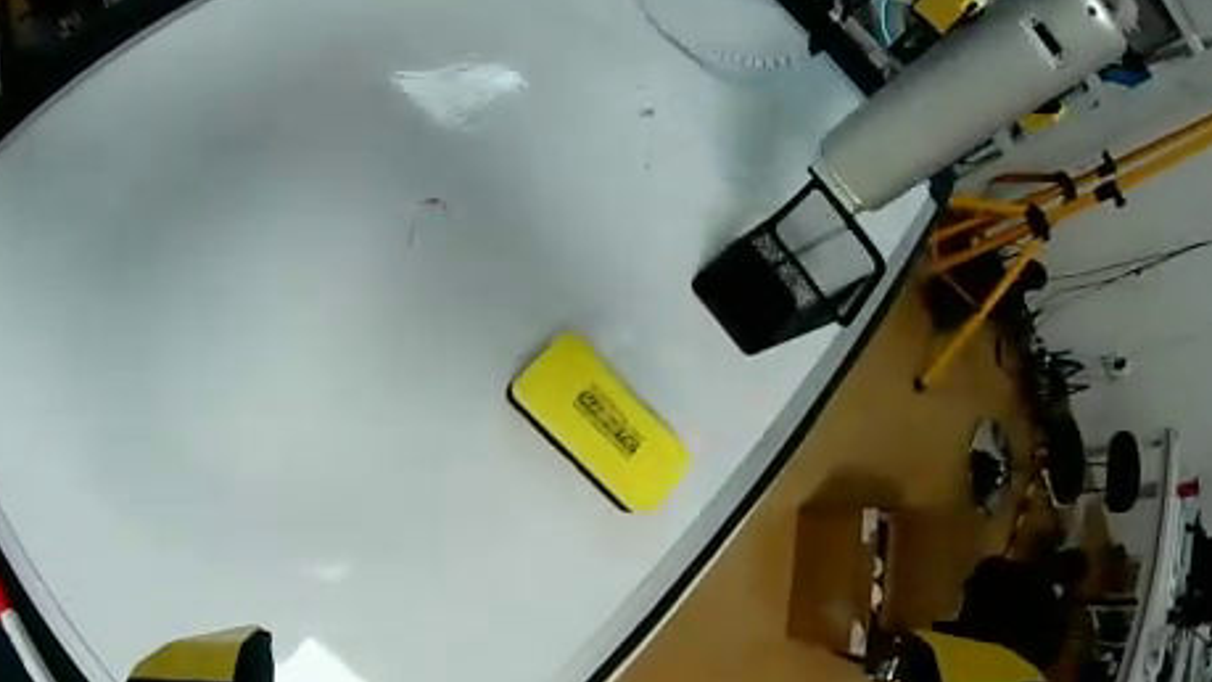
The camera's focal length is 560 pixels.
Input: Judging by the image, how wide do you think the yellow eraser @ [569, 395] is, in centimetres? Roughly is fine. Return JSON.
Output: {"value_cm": 5}
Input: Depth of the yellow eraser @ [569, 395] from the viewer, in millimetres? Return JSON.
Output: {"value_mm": 313}
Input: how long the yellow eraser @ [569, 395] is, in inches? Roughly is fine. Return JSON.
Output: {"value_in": 4}
